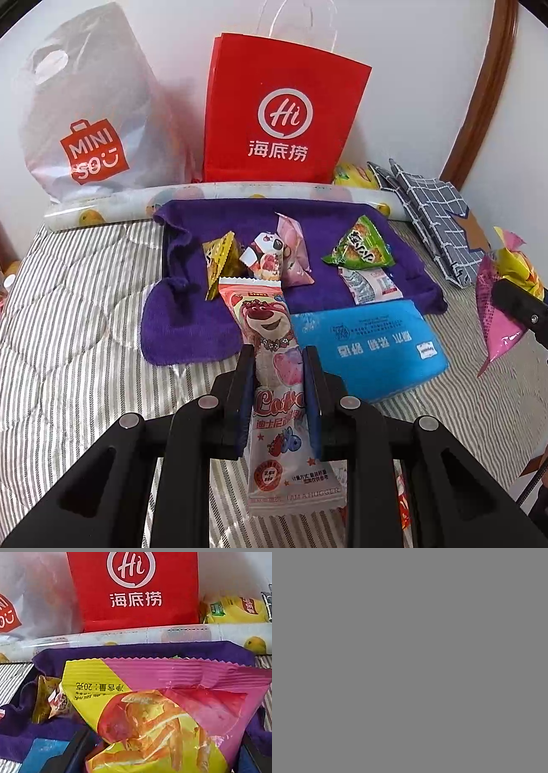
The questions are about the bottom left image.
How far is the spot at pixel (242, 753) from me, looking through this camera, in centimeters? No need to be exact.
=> About 9 centimeters.
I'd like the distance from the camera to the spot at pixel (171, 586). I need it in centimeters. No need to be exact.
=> 42 centimeters or so.
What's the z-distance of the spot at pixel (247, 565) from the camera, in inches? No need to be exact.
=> Maybe 19 inches.
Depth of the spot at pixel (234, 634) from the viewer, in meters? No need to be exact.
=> Looks like 0.40 meters.
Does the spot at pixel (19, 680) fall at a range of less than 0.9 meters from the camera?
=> Yes.
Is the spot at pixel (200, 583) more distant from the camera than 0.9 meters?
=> No.
